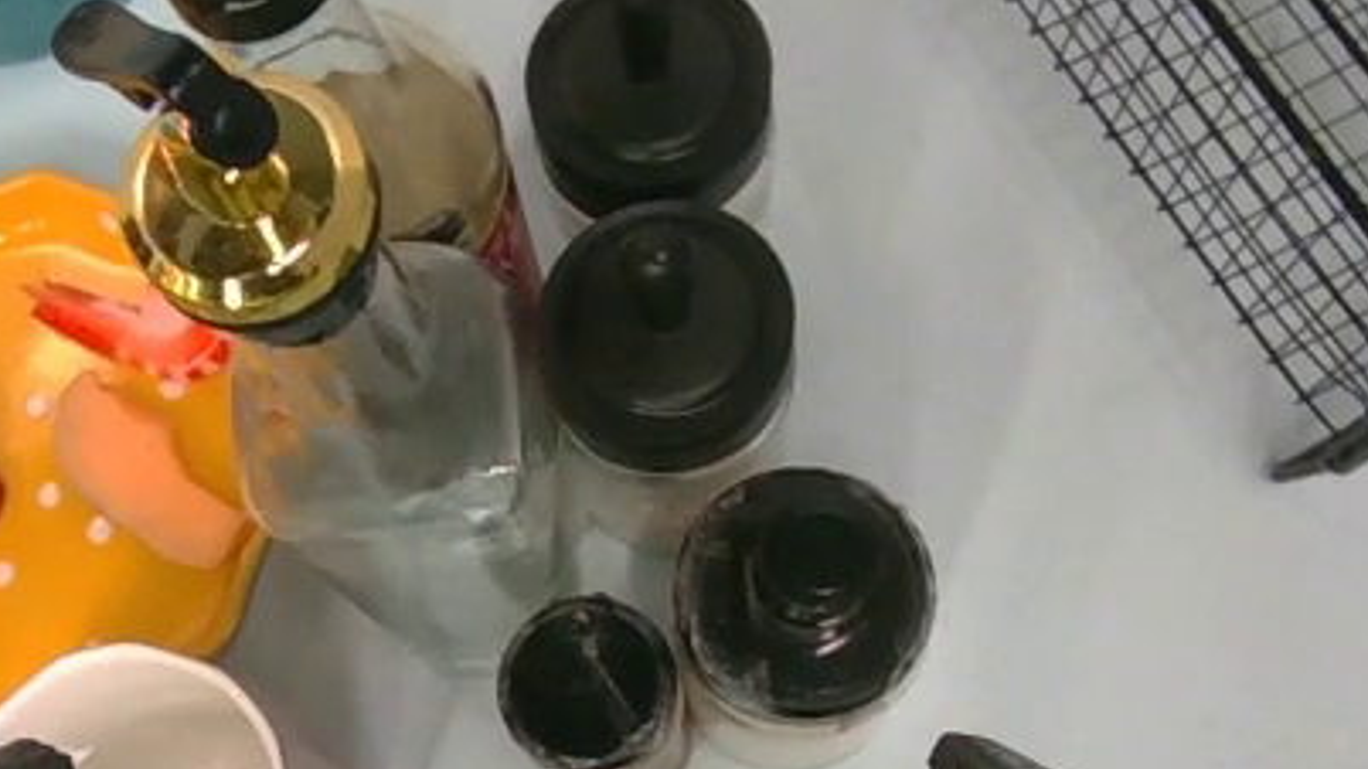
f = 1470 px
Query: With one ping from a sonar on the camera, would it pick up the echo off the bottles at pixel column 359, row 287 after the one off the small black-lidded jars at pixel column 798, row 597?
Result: no
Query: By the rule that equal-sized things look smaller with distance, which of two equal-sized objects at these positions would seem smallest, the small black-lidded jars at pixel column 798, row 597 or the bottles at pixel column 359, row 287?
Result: the small black-lidded jars
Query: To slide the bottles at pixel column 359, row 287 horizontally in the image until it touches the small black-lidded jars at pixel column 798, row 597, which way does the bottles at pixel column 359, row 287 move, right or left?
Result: right
